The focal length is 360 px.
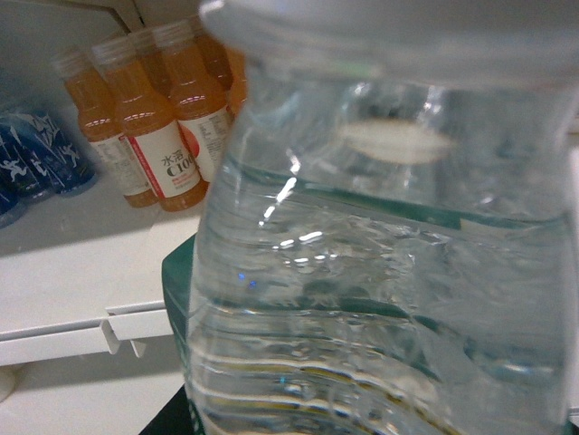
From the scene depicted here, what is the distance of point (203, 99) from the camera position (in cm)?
39.3

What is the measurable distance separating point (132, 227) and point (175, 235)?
0.294ft

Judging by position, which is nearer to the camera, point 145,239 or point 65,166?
point 145,239

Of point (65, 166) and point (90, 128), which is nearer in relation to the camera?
point (90, 128)

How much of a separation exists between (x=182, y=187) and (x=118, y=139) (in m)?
0.10

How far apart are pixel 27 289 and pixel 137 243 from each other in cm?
13.2

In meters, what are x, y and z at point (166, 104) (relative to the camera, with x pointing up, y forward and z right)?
(0.136, 0.401, -0.145)

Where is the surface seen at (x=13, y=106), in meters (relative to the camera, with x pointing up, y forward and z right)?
(0.169, 0.502, -0.397)

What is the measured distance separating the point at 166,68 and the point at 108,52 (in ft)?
0.19

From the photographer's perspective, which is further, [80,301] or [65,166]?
[65,166]

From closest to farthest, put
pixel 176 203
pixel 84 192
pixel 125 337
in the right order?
pixel 125 337 → pixel 176 203 → pixel 84 192

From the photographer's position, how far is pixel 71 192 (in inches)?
22.89

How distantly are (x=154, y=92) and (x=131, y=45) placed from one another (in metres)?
0.05

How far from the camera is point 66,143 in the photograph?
0.56 meters

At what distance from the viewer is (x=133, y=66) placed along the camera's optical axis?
378mm

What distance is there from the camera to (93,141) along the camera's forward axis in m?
0.44

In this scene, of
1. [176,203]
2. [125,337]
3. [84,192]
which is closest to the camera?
[125,337]

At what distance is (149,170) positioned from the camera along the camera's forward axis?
421mm

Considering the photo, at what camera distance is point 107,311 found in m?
0.34

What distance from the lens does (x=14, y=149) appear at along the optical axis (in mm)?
554

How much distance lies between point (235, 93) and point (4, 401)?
75.2 centimetres

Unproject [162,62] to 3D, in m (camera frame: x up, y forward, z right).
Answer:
(0.180, 0.394, -0.147)

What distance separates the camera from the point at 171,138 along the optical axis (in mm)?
409
